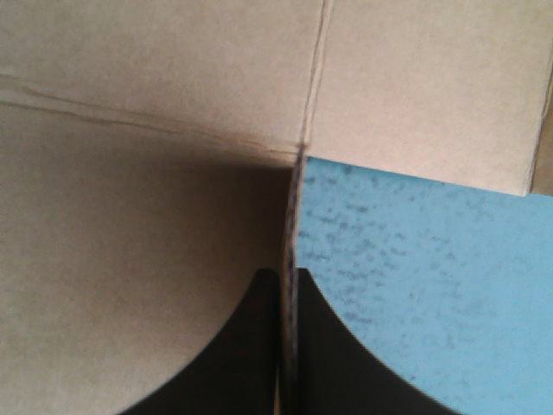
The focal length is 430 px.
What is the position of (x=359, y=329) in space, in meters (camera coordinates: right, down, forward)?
(0.039, 0.066, 0.200)

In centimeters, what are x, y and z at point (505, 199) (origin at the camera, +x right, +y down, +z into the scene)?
(11.6, 0.6, 21.7)

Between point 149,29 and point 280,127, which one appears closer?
point 149,29

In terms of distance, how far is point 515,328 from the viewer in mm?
234

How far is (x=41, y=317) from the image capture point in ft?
0.497

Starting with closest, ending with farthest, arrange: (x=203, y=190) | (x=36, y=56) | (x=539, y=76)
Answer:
(x=36, y=56) → (x=203, y=190) → (x=539, y=76)

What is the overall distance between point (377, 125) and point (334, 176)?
2.9 centimetres

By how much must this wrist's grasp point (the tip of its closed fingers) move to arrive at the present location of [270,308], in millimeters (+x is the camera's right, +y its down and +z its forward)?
(-2, -5, -27)

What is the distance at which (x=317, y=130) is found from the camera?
0.176 m

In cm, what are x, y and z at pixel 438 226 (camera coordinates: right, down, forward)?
(7.8, 1.9, 20.6)

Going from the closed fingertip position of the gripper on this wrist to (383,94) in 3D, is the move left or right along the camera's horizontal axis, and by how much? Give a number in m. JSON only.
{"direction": "right", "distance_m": 0.045}

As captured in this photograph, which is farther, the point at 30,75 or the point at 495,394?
the point at 495,394

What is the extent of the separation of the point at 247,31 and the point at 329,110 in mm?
45

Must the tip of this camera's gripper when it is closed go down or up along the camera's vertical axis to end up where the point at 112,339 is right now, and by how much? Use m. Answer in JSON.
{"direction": "down", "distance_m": 0.025}

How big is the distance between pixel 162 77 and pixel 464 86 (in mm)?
135

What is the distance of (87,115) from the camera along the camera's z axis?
0.147 metres

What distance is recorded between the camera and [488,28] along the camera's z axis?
19.6cm

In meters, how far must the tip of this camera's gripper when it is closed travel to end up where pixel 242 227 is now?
0.054

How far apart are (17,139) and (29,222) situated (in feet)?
0.092

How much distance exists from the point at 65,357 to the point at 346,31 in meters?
0.164

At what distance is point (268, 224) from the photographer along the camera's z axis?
17.5 centimetres

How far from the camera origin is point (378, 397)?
0.208 ft

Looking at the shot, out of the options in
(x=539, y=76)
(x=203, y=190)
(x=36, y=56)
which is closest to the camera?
(x=36, y=56)

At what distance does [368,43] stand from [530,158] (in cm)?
10.8

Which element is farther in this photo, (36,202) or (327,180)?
(327,180)

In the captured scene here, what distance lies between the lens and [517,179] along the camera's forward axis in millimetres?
217

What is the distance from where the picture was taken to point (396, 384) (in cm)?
6.8
